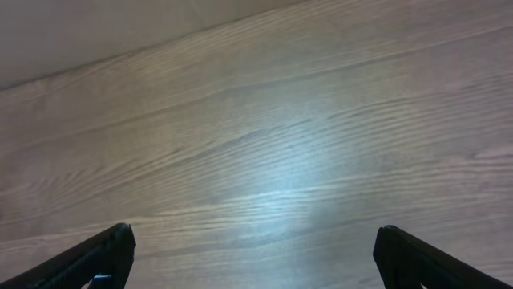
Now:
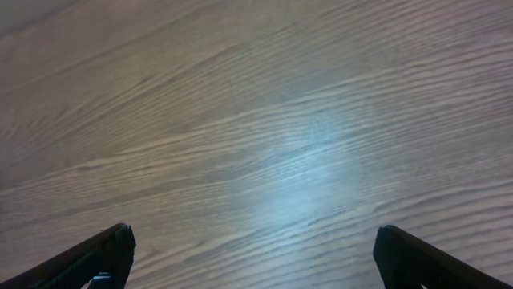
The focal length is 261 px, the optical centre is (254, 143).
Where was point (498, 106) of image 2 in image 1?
[452, 214]
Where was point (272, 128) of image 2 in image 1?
[286, 210]
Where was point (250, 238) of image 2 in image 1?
out of view
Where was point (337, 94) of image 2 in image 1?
[338, 188]
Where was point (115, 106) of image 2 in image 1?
[150, 170]
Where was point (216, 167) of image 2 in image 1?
[240, 236]
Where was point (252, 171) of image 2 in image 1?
[269, 243]
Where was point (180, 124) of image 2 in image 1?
[210, 196]
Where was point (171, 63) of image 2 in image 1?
[200, 139]
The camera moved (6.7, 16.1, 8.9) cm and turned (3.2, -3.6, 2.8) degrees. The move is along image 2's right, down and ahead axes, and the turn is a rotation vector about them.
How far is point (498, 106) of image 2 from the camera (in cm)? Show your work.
In image 1: (452, 214)
Lens distortion: small
Corrected for the turn = (452, 214) rotated by (-3.2, 3.6, -2.8) degrees = (487, 223)
Parallax in y = 223 - 106 = 117 px
Pixels from centre = 223 - 143 = 80 px
Depth = (focal length × move down - pixels from centre × move ahead) / parallax = (261 × 16.1 - 80 × 8.9) / 117 = (4202.1 - 712) / 117 = 3490.1 / 117 = 29.8 cm
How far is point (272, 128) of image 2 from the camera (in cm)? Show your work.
In image 1: (286, 210)
Lens distortion: small
Corrected for the turn = (286, 210) rotated by (-3.2, 3.6, -2.8) degrees = (307, 224)
Parallax in y = 224 - 128 = 96 px
Pixels from centre = 224 - 143 = 81 px
Depth = (focal length × move down - pixels from centre × move ahead) / parallax = (261 × 16.1 - 81 × 8.9) / 96 = (4202.1 - 720.9) / 96 = 3481.2 / 96 = 36.3 cm
